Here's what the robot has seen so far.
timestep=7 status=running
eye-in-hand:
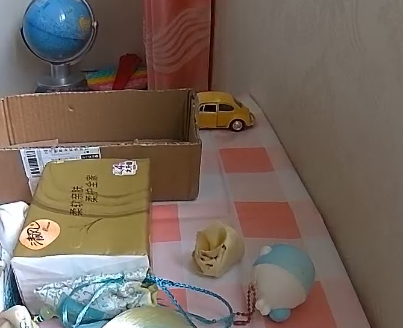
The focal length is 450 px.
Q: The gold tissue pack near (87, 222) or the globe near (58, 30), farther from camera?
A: the globe
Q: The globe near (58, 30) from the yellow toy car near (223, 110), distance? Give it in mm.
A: about 751 mm
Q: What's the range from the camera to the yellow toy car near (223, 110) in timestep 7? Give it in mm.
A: about 577 mm
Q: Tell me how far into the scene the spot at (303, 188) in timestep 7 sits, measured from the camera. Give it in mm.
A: about 474 mm
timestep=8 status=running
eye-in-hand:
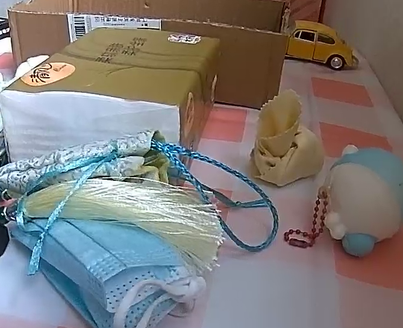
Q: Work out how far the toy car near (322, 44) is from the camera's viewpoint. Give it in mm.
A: about 474 mm
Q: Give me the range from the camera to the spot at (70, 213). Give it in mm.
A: about 164 mm
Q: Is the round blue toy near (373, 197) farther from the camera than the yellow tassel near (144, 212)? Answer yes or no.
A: yes
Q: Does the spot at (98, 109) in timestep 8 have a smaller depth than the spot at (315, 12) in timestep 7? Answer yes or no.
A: yes
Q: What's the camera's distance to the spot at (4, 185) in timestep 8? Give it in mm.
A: about 184 mm
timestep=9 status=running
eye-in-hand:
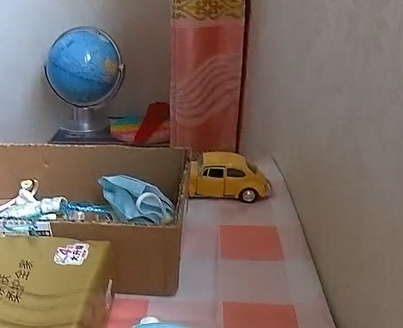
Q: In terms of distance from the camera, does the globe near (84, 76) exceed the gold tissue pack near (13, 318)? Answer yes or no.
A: yes
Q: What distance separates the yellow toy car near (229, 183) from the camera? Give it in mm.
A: about 473 mm
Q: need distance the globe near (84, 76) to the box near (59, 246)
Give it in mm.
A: about 895 mm
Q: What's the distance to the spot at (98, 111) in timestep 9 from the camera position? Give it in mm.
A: about 1247 mm
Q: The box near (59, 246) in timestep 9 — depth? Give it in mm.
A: about 280 mm
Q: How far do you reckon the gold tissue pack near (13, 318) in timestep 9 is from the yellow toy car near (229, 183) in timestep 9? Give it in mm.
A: about 296 mm
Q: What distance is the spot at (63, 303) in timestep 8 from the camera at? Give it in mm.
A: about 169 mm
